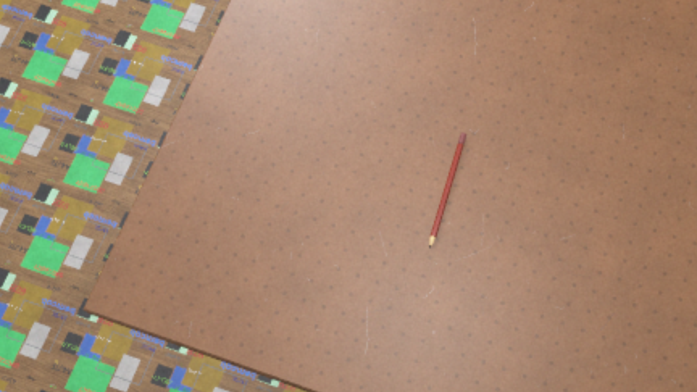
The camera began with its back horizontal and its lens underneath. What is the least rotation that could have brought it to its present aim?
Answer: 21 deg
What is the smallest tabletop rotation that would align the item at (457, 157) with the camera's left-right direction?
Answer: 72 deg
